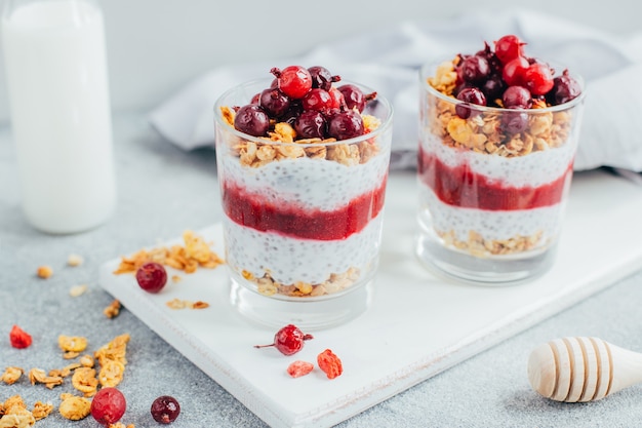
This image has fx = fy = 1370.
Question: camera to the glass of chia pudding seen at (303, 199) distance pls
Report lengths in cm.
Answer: 58.4

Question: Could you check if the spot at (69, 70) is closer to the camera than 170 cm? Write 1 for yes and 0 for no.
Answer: 1

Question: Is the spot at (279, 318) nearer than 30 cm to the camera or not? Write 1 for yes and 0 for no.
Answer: 0

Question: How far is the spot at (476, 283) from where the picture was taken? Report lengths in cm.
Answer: 66.6

